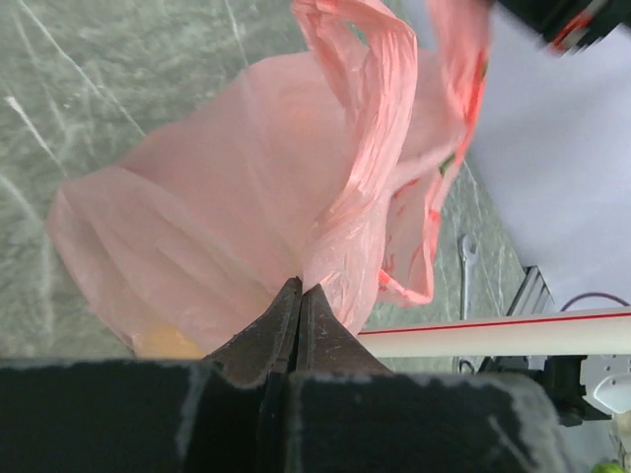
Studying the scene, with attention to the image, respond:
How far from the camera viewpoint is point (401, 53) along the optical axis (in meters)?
0.15

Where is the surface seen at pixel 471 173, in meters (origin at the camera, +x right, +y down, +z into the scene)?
(0.272, -0.109, 0.735)

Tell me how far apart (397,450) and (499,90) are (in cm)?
79.1

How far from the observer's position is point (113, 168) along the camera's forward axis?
0.34 metres

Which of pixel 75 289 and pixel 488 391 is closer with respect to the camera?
pixel 488 391

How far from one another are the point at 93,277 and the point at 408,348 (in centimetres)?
24.1

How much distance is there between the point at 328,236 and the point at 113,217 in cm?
21.9

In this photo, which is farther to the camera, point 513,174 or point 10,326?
point 513,174

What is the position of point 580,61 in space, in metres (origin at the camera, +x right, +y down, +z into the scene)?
(0.396, -0.262, 0.624)

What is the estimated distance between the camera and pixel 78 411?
32 millimetres

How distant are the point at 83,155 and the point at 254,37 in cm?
23.7

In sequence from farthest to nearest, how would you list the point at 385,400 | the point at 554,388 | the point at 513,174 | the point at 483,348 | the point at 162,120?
the point at 513,174, the point at 554,388, the point at 162,120, the point at 483,348, the point at 385,400

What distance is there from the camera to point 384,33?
0.15 m

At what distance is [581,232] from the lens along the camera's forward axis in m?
0.74

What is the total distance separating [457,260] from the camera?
25.66 inches

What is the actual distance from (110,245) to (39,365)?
298mm

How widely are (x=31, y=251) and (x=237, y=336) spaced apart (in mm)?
274

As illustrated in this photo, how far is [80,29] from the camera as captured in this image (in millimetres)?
349

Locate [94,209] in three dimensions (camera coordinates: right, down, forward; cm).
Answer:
(-16.1, -2.0, 31.2)

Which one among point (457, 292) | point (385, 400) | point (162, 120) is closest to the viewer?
point (385, 400)

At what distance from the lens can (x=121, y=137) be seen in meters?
0.35

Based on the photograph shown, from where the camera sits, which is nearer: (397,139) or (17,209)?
(397,139)

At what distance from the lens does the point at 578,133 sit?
26.42 inches
